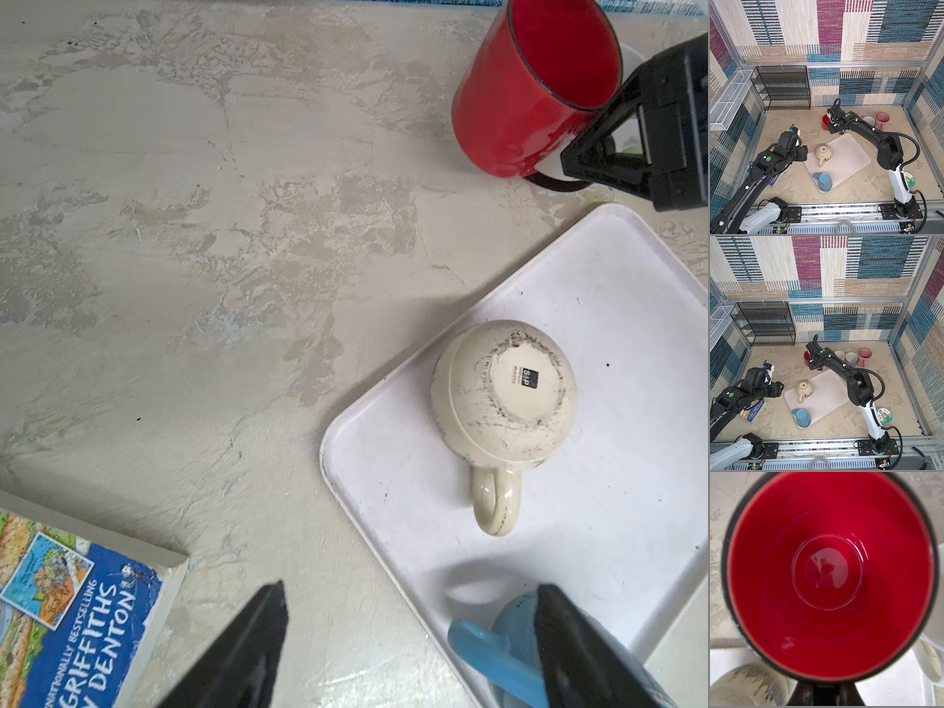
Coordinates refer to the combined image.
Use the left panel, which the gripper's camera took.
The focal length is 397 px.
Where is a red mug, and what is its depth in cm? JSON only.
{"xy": [529, 91], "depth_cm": 23.7}
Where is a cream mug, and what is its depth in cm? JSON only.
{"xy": [505, 392], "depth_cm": 24.4}
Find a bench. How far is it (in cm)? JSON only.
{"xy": [175, 215], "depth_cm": 34.5}
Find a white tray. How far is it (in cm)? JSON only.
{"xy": [693, 343], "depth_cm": 38.0}
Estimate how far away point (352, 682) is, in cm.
26.6
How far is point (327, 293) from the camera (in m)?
0.344
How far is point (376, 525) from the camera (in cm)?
29.3
